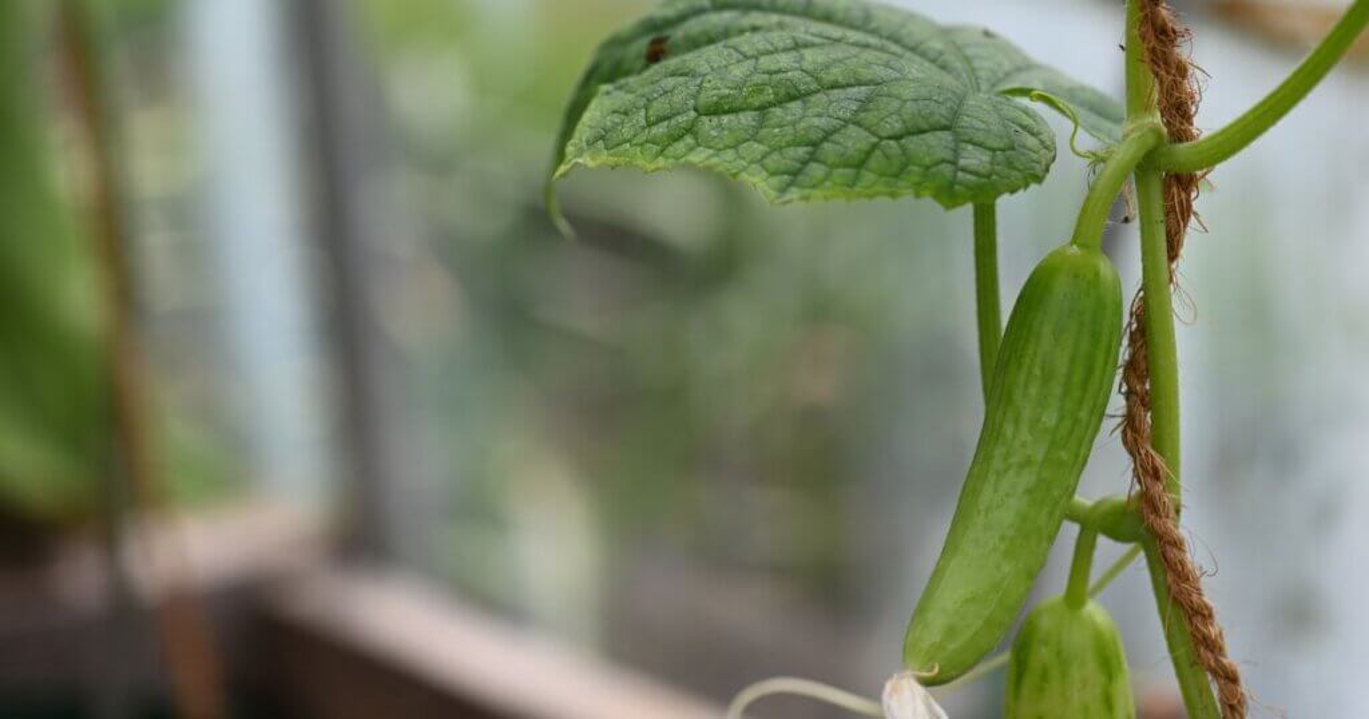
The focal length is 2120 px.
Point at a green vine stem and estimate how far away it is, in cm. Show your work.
Position in the image: (987, 290)
Edges: (985, 203), (987, 397)
Size in pixels = √((987 - 985)² + (397 - 203)²) = 194 px
Physical size ≈ 4.2 cm
Distance from the camera = focal length × physical size / size in pixels = 2120 × 4.2 / 194 = 45.9 cm
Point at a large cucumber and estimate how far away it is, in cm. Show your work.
Position in the image: (1023, 459)
Edges: (941, 680), (1096, 254)
Size in pixels = √((1096 - 941)² + (680 - 254)²) = 453 px
Physical size ≈ 8.9 cm
Distance from the camera = focal length × physical size / size in pixels = 2120 × 8.9 / 453 = 41.7 cm
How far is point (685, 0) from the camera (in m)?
0.525
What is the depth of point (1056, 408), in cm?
41.6
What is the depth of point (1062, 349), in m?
0.413
